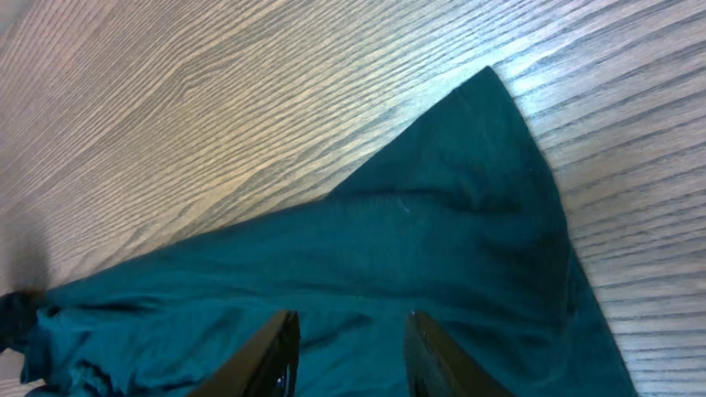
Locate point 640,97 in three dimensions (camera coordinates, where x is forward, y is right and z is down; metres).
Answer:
(0.160, 0.131, -0.045)

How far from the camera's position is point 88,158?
35.3cm

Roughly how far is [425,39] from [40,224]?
1.564ft

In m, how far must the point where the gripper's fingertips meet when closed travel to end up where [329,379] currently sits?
0.190

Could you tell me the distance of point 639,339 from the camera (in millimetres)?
175

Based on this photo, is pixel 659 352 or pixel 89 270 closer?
pixel 659 352

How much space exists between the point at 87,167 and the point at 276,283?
25.1 cm

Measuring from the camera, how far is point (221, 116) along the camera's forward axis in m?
0.269

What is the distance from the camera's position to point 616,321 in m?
0.178

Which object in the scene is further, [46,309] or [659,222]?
[46,309]

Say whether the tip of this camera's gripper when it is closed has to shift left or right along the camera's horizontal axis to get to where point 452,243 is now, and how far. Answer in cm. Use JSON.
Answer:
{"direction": "right", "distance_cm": 5.8}

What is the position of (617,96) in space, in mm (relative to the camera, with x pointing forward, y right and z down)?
(164, 124, -46)

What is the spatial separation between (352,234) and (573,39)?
0.155 m

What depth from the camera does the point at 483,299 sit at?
0.196 meters

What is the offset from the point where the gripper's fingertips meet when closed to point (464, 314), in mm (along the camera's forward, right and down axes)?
(104, 64, 31)

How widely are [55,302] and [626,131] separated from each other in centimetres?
55.2

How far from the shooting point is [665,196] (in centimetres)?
16.2

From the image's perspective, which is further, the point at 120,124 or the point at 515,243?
the point at 120,124

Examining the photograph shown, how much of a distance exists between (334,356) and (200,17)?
0.266m

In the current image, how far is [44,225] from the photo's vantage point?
1.351ft

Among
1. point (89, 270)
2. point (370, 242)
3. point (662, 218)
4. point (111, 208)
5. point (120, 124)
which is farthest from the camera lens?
point (89, 270)

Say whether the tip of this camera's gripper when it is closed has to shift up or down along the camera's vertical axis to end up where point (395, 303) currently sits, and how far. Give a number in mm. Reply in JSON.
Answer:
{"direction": "down", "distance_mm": 31}

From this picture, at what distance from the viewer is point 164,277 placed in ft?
1.009

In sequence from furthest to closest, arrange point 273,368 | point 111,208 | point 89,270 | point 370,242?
point 89,270
point 111,208
point 370,242
point 273,368

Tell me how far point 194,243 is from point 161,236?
1.97 inches

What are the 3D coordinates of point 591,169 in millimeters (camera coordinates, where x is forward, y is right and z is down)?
(173, 118, -13)

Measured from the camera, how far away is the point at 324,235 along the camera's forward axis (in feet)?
0.773
